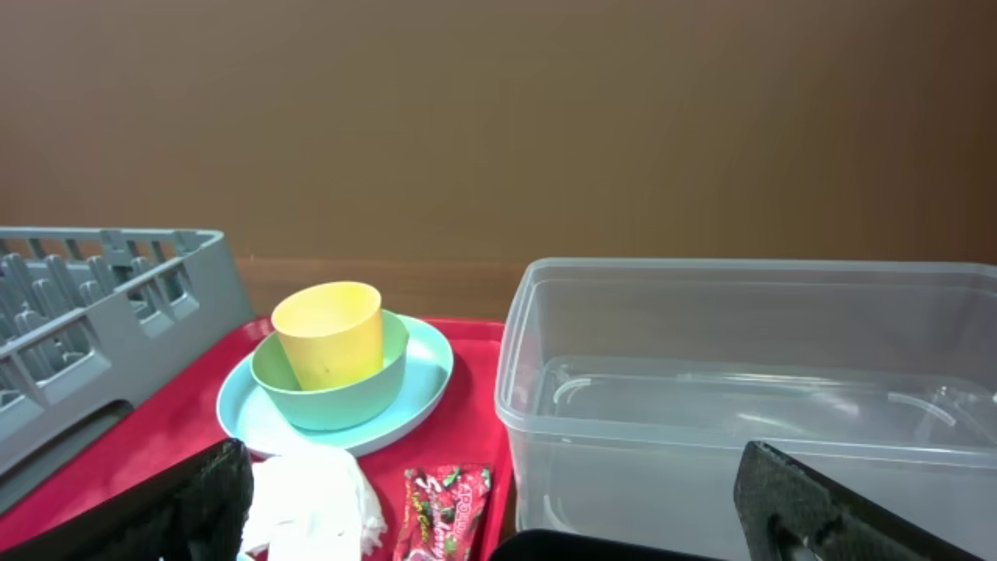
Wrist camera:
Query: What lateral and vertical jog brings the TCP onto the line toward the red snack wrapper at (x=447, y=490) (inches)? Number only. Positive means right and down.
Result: -1.1, +6.8
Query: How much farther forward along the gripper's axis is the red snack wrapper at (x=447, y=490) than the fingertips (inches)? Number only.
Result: 6.1
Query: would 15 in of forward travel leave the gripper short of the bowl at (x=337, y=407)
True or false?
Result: False.
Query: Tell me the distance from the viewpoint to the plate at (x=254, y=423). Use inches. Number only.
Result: 14.9
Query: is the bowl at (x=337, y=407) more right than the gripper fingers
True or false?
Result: False.
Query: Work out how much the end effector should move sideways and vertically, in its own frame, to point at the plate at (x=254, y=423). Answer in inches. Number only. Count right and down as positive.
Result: -7.1, +7.3
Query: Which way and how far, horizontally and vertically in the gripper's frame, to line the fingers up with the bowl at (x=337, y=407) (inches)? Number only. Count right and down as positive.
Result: -4.2, +5.9
